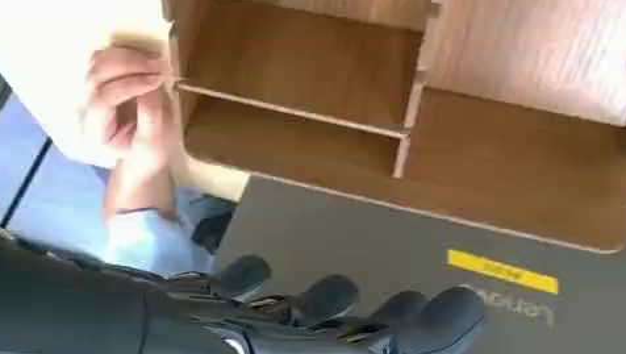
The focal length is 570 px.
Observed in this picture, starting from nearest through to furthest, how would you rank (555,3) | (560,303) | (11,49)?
(555,3) → (560,303) → (11,49)

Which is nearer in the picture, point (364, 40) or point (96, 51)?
point (364, 40)

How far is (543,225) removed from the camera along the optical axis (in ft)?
0.776

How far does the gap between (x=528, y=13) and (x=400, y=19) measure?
5.3 centimetres

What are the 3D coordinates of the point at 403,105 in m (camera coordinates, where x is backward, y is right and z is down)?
(-0.231, 0.037, -0.029)

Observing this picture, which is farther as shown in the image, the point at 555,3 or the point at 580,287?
the point at 580,287

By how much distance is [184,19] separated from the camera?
240 millimetres

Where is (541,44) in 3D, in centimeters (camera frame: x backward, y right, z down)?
(-24.2, 9.8, -5.7)

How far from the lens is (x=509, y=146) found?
25.7 centimetres

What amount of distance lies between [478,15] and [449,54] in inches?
0.94

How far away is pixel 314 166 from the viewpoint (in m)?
0.246

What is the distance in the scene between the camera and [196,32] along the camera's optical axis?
9.87 inches

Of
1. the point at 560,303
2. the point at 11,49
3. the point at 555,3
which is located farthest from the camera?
the point at 11,49

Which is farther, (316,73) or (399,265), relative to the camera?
(399,265)

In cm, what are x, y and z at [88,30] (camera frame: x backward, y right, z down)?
(-44.0, -17.4, -11.4)

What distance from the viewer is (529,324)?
34.9 centimetres

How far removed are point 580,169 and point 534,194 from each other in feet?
0.088

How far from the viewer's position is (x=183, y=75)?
24.2cm

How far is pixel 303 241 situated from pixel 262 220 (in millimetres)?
31

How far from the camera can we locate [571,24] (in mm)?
232

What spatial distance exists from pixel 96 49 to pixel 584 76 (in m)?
0.369

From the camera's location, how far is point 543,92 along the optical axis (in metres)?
0.257

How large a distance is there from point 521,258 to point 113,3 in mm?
333
